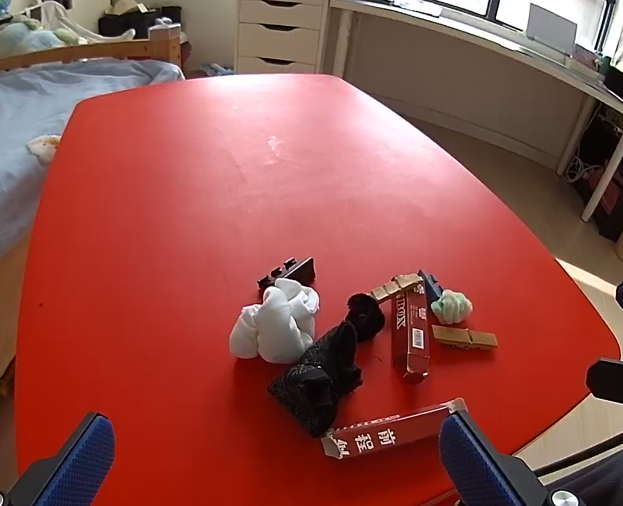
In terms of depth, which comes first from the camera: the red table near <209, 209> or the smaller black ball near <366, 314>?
The smaller black ball.
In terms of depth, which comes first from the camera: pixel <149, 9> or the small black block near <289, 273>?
The small black block near <289, 273>.
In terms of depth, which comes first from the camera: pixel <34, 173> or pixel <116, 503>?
Pixel <116, 503>.
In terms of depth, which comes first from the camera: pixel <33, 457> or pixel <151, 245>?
Pixel <33, 457>.
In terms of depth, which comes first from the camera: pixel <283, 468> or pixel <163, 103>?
Pixel <283, 468>.
